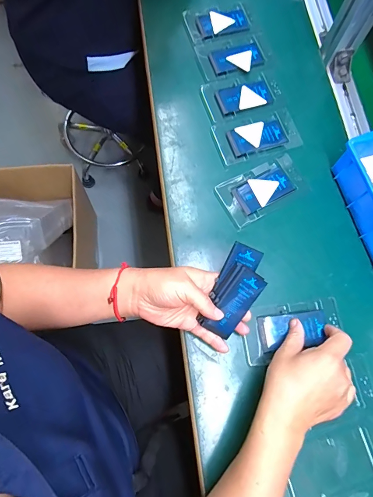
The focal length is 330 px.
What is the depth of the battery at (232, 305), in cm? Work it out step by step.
Edges: (252, 270), (209, 331)
Real size ≈ 8.8 cm
Apparent size = √((252 - 209)² + (331 - 270)²) = 75 px
Distance from the camera = focal length · real size / apparent size = 330 · 8.8 / 75 = 38.7 cm
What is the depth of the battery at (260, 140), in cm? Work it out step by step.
Edges: (229, 144), (283, 129)
Real size ≈ 8.5 cm
Apparent size = √((283 - 229)² + (144 - 129)²) = 56 px
Distance from the camera = focal length · real size / apparent size = 330 · 8.5 / 56 = 50.1 cm
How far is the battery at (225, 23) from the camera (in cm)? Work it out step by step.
Edges: (196, 27), (246, 16)
Real size ≈ 8.6 cm
Apparent size = √((246 - 196)² + (27 - 16)²) = 51 px
Distance from the camera = focal length · real size / apparent size = 330 · 8.6 / 51 = 55.6 cm
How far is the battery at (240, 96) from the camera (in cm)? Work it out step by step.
Edges: (217, 104), (269, 90)
Real size ≈ 8.4 cm
Apparent size = √((269 - 217)² + (104 - 90)²) = 54 px
Distance from the camera = focal length · real size / apparent size = 330 · 8.4 / 54 = 51.3 cm
